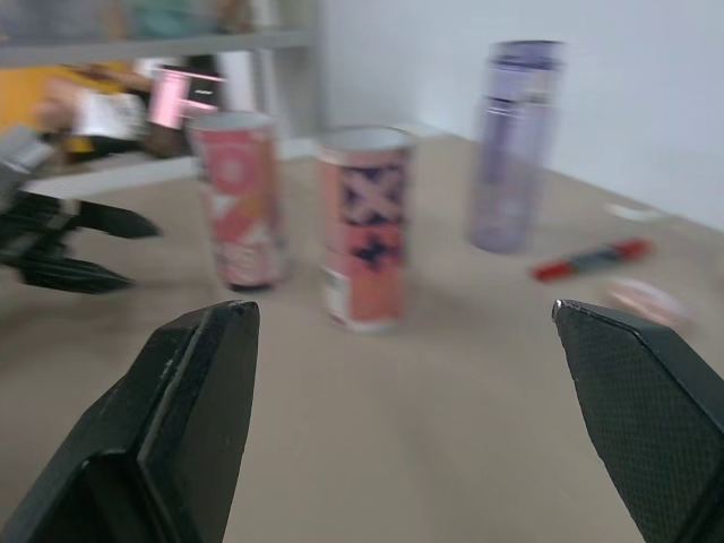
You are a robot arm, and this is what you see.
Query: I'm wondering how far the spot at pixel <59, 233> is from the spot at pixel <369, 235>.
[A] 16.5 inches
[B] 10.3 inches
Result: B
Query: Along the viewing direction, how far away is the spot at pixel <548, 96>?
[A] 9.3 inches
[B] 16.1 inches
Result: B
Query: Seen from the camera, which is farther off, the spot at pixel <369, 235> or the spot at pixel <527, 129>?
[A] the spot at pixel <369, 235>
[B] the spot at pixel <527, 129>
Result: B
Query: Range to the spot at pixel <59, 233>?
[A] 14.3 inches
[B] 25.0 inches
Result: A
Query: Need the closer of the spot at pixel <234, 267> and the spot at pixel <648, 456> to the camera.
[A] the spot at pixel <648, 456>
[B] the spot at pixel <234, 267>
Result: A
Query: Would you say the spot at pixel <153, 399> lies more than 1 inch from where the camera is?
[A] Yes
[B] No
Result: A
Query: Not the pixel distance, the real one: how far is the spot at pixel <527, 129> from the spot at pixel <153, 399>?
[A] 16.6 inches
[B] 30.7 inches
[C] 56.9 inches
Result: A
